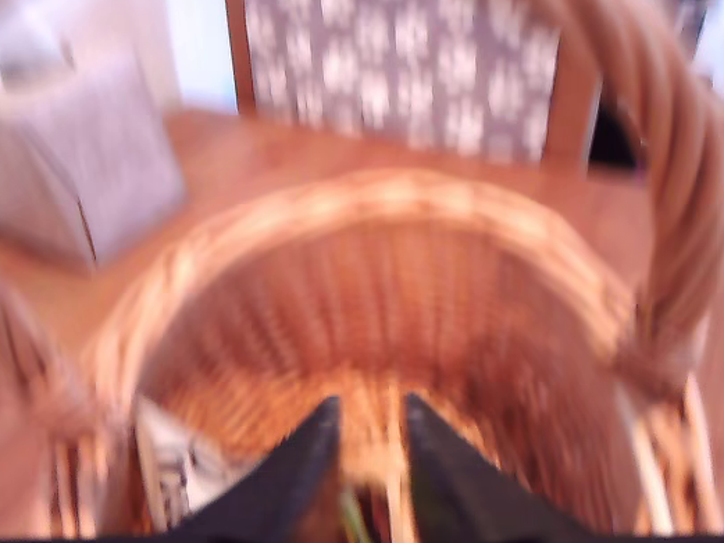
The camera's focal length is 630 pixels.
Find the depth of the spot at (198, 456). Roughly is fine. 0.21 metres
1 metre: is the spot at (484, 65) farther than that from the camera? no
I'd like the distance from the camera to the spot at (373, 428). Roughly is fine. 0.29 metres
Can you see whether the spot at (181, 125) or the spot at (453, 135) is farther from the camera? the spot at (181, 125)
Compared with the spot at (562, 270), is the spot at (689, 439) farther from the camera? no
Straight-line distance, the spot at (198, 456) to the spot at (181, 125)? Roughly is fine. 0.46 metres
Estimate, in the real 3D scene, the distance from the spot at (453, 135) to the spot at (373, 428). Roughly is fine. 0.29 metres
